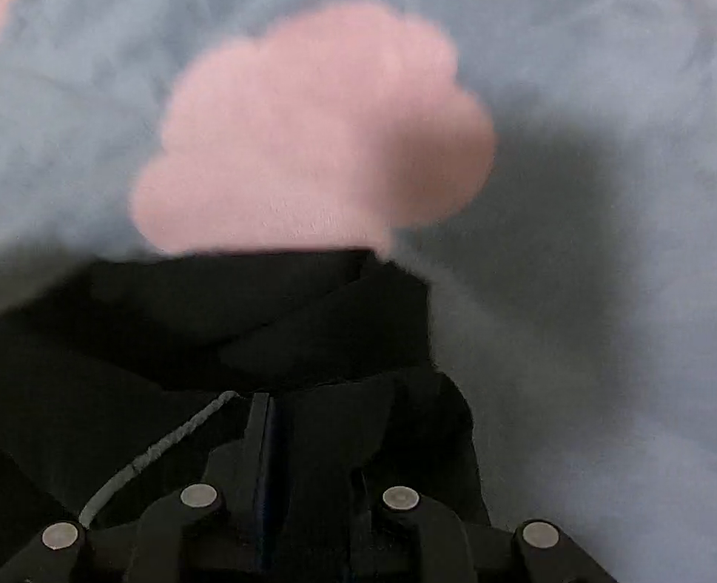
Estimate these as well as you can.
* **real distance the spot at (123,223) to the spot at (349,231):** 10.7 cm.
* **sensor-to-spot at (349,231) distance:** 17.4 cm.
* **Euclidean the spot at (290,129)–the spot at (655,407):** 18.6 cm.
* **the spot at (655,407) depth:** 14.1 cm.
